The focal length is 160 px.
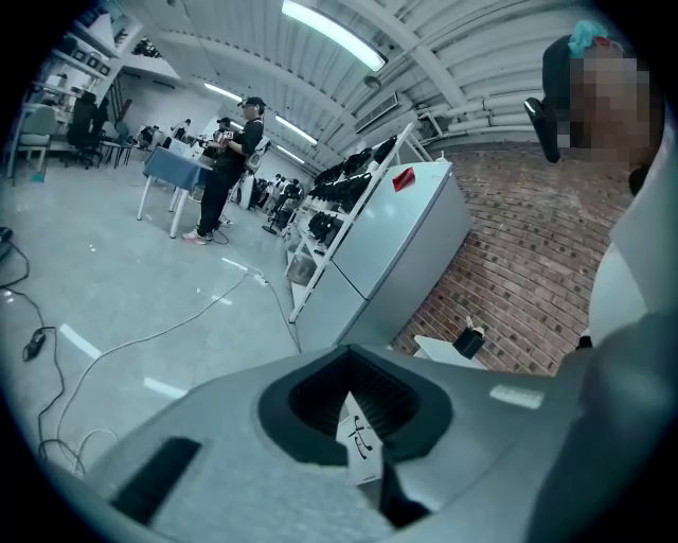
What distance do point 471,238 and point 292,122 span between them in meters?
4.74

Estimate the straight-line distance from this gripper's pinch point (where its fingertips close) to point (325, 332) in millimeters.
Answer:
913

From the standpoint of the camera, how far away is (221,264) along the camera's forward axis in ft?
4.79

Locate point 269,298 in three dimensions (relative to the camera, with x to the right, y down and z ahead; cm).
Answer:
(-72.5, 29.3, 148.9)

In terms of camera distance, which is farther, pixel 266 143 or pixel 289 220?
pixel 289 220

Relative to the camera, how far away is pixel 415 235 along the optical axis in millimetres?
765

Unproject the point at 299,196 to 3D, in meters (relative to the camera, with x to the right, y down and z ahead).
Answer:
(-1.281, -2.123, 4.380)

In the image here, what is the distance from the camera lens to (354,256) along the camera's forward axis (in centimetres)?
101.6

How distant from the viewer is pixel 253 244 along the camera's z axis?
2459mm

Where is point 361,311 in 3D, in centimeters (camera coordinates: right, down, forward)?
(10.2, 23.0, 84.7)

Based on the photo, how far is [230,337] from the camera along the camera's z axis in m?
0.86

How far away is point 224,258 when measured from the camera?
1581 millimetres

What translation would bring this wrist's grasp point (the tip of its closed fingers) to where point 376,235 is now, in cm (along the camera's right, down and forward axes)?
(18.9, -24.7, 80.4)

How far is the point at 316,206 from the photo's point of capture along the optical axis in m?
2.28

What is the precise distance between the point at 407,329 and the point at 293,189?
465.1 centimetres

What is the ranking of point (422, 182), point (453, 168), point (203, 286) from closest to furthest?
point (422, 182) → point (203, 286) → point (453, 168)

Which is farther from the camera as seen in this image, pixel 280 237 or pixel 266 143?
pixel 280 237

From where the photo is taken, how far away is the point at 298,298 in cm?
148.9

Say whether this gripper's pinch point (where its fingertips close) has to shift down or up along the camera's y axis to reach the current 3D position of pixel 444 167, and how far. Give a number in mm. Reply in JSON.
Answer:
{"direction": "up", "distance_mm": 591}

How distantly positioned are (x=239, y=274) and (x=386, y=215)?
1531 millimetres

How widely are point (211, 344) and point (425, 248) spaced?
1.36 meters

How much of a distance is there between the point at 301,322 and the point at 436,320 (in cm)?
102.9

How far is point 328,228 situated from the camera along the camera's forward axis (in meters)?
1.38

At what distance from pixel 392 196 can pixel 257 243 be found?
246.6 centimetres

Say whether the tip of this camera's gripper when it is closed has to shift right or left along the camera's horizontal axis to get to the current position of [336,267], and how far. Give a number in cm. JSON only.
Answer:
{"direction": "left", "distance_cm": 5.4}

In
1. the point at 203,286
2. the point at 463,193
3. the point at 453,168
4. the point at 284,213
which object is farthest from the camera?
the point at 284,213

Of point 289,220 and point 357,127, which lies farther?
point 289,220
